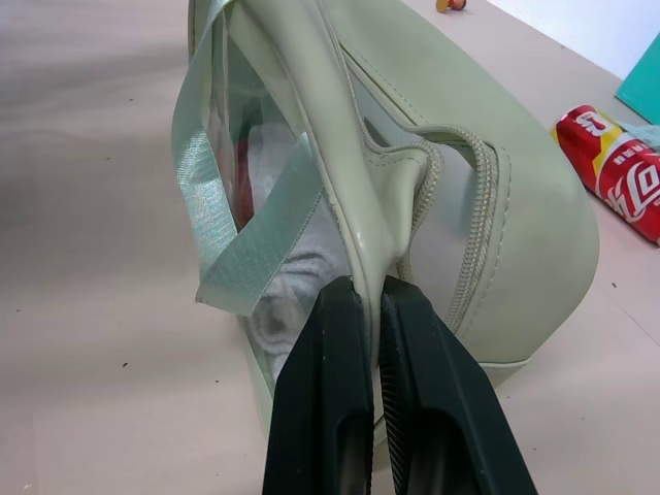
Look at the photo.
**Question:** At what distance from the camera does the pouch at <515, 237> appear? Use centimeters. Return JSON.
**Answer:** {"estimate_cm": 9.9}

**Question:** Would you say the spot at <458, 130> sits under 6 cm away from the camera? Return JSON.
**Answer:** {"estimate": false}

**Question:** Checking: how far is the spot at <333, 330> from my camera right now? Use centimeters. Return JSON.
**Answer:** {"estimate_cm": 7.2}

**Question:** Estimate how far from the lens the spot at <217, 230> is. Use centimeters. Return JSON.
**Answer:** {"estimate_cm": 17.8}

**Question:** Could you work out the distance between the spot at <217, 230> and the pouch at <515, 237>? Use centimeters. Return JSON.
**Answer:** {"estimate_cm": 12.2}

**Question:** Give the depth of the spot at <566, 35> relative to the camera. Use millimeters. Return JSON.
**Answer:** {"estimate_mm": 635}

